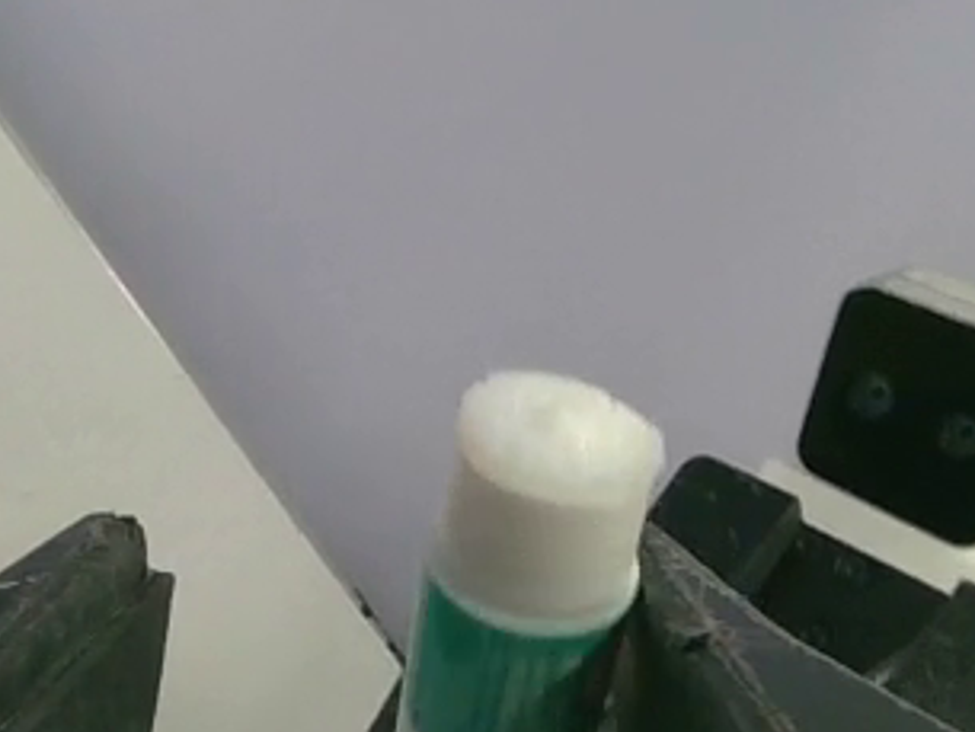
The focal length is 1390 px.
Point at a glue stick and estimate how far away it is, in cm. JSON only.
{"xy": [525, 589], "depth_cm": 11.6}
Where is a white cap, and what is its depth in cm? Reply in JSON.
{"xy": [554, 439], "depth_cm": 11.4}
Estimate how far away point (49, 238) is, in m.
0.81
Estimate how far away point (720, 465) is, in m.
0.25
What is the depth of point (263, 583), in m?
0.81
